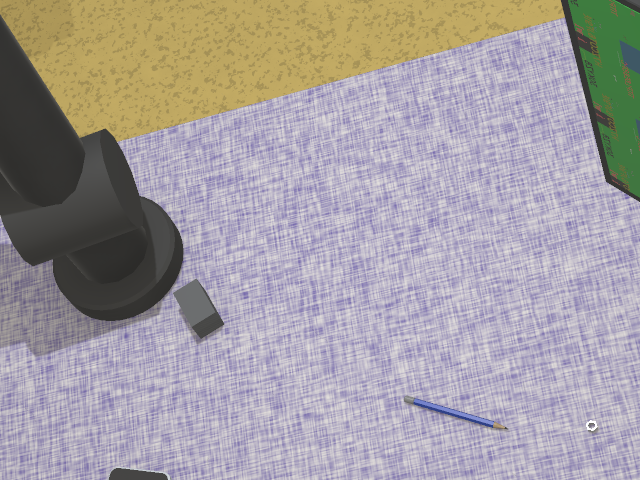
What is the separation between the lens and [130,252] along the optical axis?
1723 mm

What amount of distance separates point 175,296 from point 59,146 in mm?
231

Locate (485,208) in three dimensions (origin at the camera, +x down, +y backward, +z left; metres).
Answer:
(-0.033, -1.700, -0.175)

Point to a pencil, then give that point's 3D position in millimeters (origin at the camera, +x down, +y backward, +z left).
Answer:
(453, 412), at (170, -1591, -132)

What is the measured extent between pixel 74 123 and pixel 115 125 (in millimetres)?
89

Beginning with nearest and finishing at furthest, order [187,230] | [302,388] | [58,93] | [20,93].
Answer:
[20,93] → [302,388] → [187,230] → [58,93]

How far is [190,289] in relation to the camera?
5.636 ft

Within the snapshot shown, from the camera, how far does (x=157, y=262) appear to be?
5.709 ft

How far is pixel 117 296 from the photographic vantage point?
1.733 meters

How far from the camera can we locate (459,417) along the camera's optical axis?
5.215 ft

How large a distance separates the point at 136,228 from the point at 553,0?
1490 millimetres

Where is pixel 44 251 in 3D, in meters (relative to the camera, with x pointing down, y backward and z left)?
(0.012, -1.642, 0.281)

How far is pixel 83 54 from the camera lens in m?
3.197

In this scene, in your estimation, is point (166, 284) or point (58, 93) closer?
point (166, 284)

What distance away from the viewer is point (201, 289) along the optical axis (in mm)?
1714

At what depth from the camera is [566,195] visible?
1680mm

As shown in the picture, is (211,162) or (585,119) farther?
(211,162)

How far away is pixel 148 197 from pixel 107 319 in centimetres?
15.8
